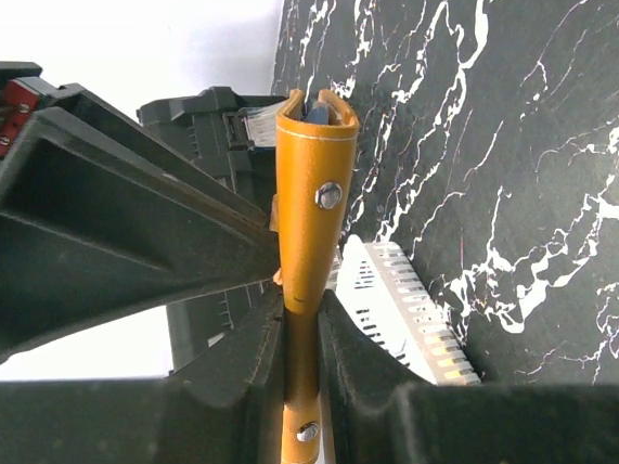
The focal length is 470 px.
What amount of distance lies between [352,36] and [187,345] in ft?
1.165

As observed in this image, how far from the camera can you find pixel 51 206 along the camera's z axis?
118mm

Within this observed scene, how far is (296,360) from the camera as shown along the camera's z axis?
0.413 ft

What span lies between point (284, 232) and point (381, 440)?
84mm

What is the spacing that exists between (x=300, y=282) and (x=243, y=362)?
0.037 metres

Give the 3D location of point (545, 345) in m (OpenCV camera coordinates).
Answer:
(0.135, 0.065, 0.266)

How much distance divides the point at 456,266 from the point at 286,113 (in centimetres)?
25.9

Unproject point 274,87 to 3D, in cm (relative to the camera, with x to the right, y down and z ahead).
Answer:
(-5.5, -23.0, 74.9)

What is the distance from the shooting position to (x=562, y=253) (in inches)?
9.74

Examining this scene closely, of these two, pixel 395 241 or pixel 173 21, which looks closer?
pixel 395 241

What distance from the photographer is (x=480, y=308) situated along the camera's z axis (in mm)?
319

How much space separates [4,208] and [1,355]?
0.135ft

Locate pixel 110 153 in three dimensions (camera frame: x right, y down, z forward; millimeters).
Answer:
(-48, -19, 113)

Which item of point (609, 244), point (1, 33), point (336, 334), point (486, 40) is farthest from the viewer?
point (1, 33)

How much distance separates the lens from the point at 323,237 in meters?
0.116

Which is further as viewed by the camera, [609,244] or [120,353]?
[120,353]

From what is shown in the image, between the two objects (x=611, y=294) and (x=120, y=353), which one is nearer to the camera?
(x=611, y=294)

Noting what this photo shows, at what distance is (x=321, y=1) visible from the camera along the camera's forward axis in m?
0.521

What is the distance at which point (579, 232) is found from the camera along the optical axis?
0.236 m

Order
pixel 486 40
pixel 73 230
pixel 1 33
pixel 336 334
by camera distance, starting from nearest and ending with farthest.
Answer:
1. pixel 336 334
2. pixel 73 230
3. pixel 486 40
4. pixel 1 33

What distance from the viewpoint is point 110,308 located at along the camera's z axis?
0.443 feet

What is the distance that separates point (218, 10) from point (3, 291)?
711 millimetres

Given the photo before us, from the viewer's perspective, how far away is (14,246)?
120 mm
